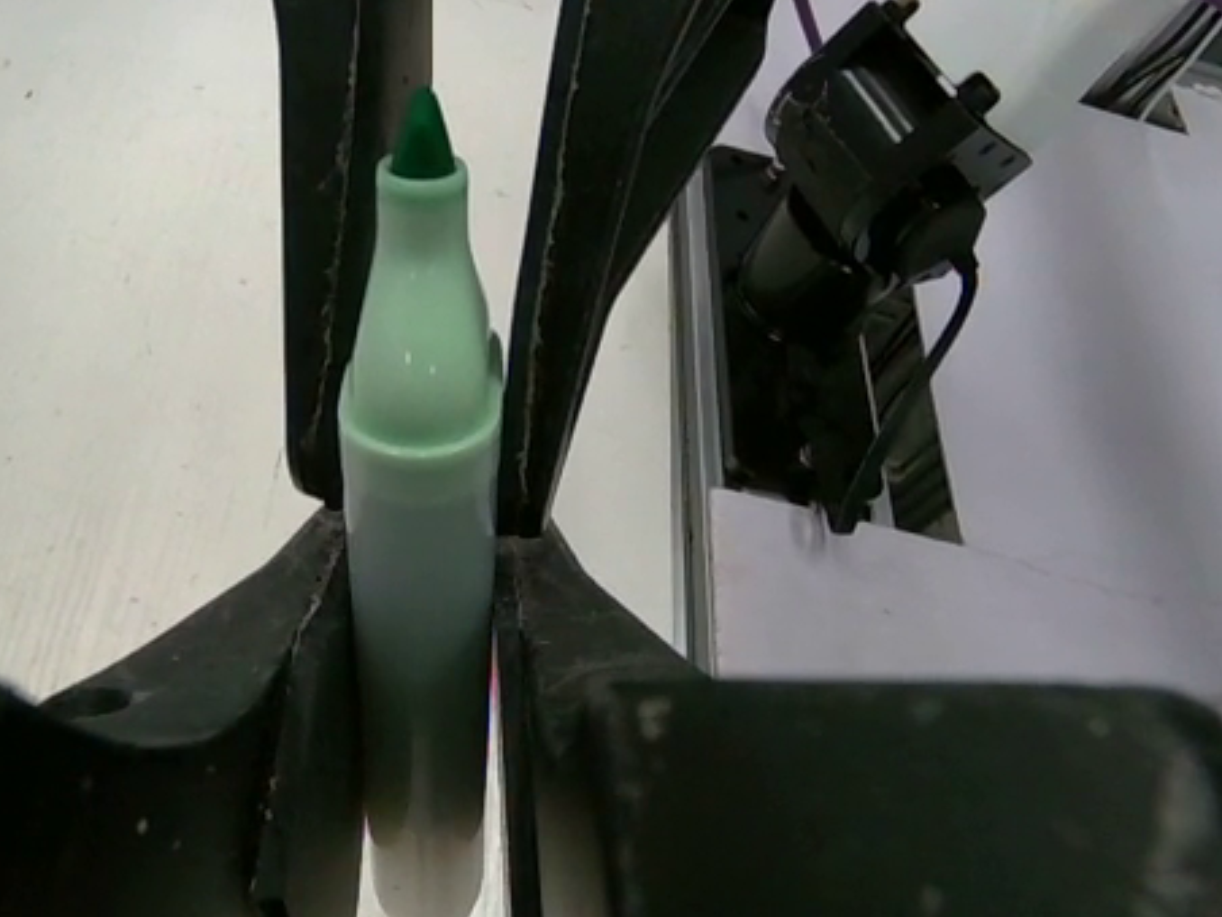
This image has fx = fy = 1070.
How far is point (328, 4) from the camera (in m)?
0.091
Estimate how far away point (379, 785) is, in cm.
12.7
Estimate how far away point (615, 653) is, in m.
0.087
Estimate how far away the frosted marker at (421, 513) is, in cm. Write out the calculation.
Actual size ≈ 1.4 cm
Endpoints: (348, 510), (491, 516)
Size in the image = √((491 - 348)² + (516 - 510)²) = 143 px
Distance = focal length × actual size / size in the image = 1070 × 1.4 / 143 = 10.5 cm
